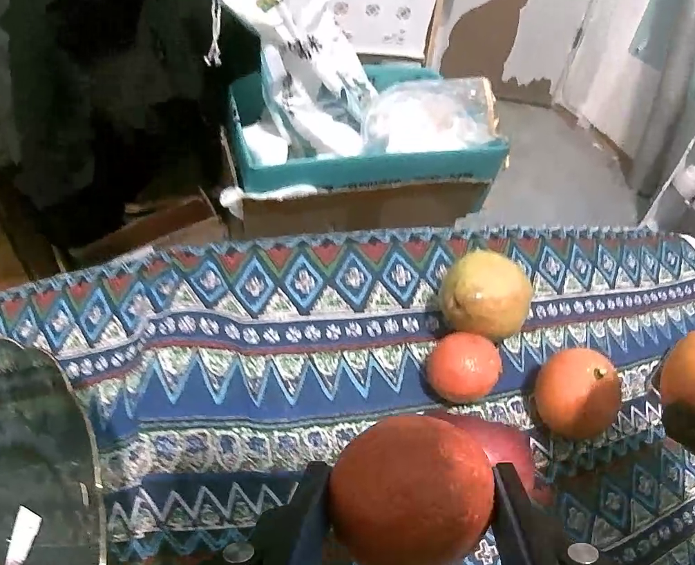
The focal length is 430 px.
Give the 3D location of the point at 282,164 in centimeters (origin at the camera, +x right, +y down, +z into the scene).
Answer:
(-7.4, -13.3, 45.7)

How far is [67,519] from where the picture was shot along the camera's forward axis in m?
0.19

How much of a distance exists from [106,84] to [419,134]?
437mm

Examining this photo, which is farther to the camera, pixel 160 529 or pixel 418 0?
pixel 418 0

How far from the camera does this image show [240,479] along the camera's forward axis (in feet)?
0.68

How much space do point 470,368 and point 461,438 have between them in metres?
0.15

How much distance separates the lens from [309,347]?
0.926 feet

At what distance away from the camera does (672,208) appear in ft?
3.30

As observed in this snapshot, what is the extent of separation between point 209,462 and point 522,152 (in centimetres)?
142.1

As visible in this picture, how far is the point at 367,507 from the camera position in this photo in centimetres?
9.0

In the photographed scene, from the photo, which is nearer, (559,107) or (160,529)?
(160,529)

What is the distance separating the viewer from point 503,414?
10.59 inches

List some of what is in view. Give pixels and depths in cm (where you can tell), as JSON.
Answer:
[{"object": "yellow-green fruit", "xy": [484, 294], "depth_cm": 25.5}, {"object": "loose orange", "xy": [578, 391], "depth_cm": 23.4}, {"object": "bench", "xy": [244, 394], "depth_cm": 24.4}, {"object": "red apple", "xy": [515, 449]}, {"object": "small tangerine", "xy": [463, 367], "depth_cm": 24.6}]

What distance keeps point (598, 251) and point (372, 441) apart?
36.7 centimetres

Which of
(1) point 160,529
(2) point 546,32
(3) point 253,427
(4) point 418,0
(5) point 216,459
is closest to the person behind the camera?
(1) point 160,529

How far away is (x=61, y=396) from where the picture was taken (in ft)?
0.66

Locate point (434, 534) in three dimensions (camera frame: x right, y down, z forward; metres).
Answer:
(0.019, 0.058, 0.084)

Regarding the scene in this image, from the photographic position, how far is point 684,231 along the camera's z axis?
0.98 meters
